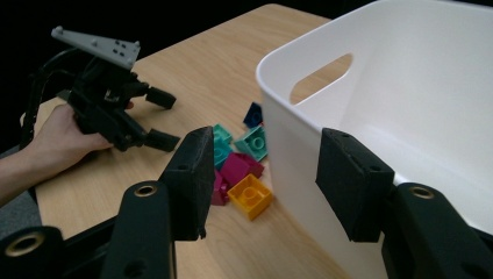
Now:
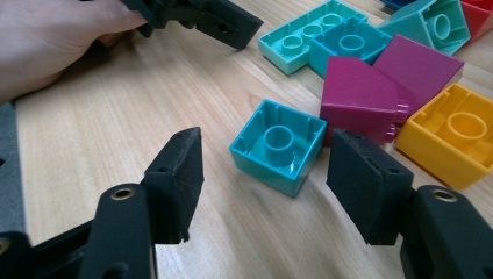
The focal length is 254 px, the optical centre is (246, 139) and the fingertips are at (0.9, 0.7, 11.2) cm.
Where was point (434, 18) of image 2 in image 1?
[254, 139]
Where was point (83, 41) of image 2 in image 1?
[82, 154]
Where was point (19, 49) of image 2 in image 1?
[48, 162]
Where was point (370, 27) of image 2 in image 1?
[225, 144]
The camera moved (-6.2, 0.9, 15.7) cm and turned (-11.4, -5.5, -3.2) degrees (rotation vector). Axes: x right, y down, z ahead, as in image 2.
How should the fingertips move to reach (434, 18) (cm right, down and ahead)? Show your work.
Same point in image 1: (254, 139)
Lens distortion: small
With the camera's turn undone = (254, 139) rotated by (11.4, 5.5, 3.2) degrees = (280, 89)
Disparity in x = 280 - 434 = -154 px
Pixels from centre = 280 - 246 = 34 px
Depth = (focal length · move right - pixels from centre · move ahead) / disparity = (254 · (-6.2) - 34 · 15.7) / (-154) = (-1574.8 - 533.8) / (-154) = -2108.6 / (-154) = 13.7 cm
Right of the camera ≈ 10.3 cm
Down from the camera ≈ -6.6 cm
From the fingertips = (right, down, depth) - fingertips = (10.3, -6.6, 13.7) - (0.9, 0.7, 11.2) = (9.4, -7.3, 2.5) cm
Between the fingers? no
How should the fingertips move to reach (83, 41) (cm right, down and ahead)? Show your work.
Same point in image 1: (82, 154)
Lens distortion: small
With the camera's turn undone = (82, 154) rotated by (11.4, 5.5, 3.2) degrees = (114, 96)
Disparity in y = 96 - 41 = 55 px
Pixels from centre = 96 - 139 = -43 px
Depth = (focal length · move down - pixels from centre · move ahead) / disparity = (254 · 0.9 - (-43) · 15.7) / 55 = (228.6 - (-675.1)) / 55 = 903.7 / 55 = 16.4 cm
Right of the camera ≈ -10.7 cm
Down from the camera ≈ -6.4 cm
From the fingertips = (right, down, depth) - fingertips = (-10.7, -6.4, 16.4) - (0.9, 0.7, 11.2) = (-11.6, -7.1, 5.2) cm
Between the fingers? no
